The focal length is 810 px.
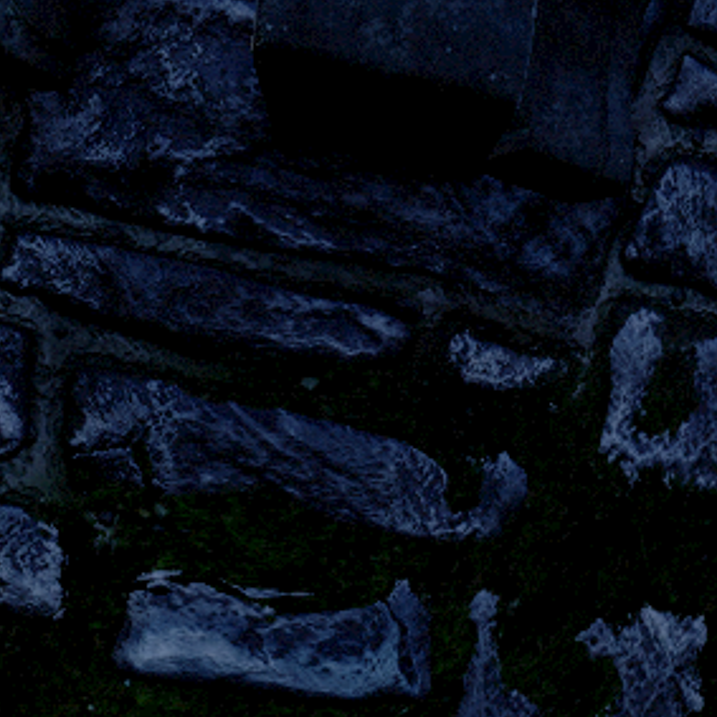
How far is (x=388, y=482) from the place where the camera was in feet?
6.49

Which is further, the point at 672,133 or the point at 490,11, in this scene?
the point at 672,133

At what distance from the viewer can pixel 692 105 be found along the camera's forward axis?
228cm

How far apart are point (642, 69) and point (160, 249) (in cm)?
132

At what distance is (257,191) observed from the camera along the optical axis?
197cm

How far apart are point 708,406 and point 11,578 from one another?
2030 millimetres

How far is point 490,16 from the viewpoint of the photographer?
1.51 m

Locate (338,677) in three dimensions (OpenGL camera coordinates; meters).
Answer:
(-0.05, -0.82, -1.97)

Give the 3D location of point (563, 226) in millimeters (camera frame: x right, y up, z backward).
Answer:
(536, 327, -2133)

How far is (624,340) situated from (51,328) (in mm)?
1502

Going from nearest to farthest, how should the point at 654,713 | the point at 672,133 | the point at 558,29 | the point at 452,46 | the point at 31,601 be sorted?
the point at 452,46, the point at 558,29, the point at 31,601, the point at 672,133, the point at 654,713

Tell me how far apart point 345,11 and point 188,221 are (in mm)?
664

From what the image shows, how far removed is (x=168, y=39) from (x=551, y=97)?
0.88 metres

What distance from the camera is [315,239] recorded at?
1973mm

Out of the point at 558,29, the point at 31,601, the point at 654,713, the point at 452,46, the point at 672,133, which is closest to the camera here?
the point at 452,46

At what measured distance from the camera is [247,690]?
1963mm

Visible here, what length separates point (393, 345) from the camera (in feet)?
6.49

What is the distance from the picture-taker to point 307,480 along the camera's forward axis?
1.97 m

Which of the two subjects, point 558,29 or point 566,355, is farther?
point 566,355

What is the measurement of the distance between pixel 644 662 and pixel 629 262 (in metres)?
1.24

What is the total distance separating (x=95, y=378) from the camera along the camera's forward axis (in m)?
2.05

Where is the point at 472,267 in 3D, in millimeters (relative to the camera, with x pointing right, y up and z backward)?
(286, 211, -2031)

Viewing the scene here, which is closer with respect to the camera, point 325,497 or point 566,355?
point 325,497
